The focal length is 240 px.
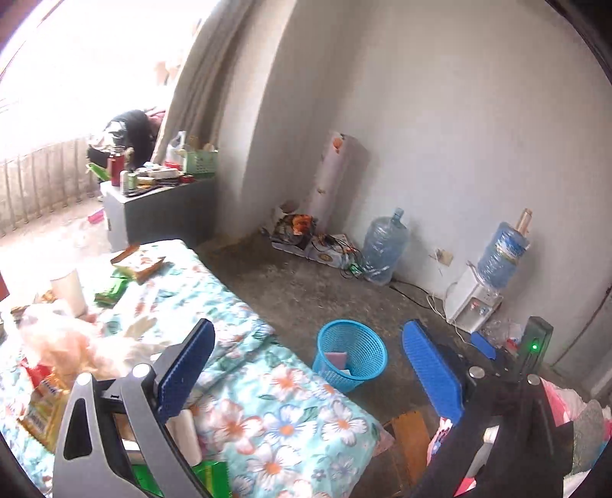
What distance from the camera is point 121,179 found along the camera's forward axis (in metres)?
0.751

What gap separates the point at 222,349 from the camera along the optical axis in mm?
310

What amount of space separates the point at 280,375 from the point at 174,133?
4.433 feet

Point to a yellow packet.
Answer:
(42, 410)

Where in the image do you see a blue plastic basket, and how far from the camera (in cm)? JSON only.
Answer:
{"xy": [350, 358], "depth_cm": 86.8}

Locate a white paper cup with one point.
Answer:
(71, 291)

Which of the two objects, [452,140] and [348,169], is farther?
[348,169]

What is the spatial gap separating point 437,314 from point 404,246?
0.532m

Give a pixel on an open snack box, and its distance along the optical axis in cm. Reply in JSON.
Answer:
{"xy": [138, 262], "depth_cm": 37.7}

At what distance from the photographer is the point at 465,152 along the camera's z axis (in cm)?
113.4

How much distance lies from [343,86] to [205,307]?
1.638 meters

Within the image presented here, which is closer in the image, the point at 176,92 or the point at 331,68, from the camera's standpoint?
the point at 176,92

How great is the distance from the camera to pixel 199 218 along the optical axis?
122.6 centimetres

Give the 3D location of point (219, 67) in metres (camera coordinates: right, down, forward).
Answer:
(-0.503, -1.108, 0.962)

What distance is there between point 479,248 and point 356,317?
1012 millimetres

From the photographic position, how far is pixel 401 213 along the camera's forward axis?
1.362m

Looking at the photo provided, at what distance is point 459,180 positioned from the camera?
122.3 cm

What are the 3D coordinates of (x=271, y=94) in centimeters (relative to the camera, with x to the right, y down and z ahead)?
(-18.8, -88.2, 104.3)

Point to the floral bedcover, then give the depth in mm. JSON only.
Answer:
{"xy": [268, 402], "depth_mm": 274}

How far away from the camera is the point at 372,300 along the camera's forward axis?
1.339 m

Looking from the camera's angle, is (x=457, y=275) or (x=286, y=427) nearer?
(x=286, y=427)

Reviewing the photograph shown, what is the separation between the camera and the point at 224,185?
131.4 centimetres
